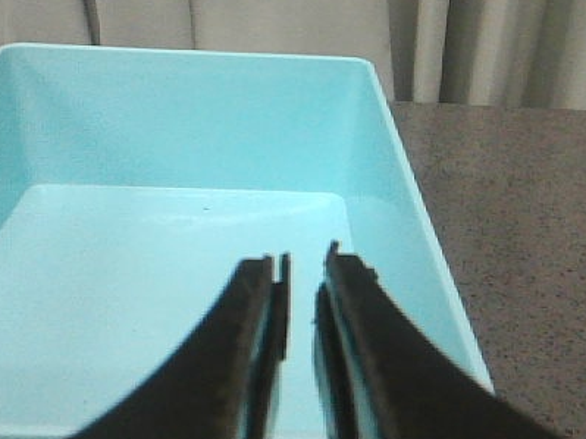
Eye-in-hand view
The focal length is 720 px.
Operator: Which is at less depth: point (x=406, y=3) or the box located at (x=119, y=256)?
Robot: box located at (x=119, y=256)
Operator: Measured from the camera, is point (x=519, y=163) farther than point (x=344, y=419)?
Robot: Yes.
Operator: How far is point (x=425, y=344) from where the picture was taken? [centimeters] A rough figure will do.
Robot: 9
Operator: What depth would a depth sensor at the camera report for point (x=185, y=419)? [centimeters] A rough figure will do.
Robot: 7
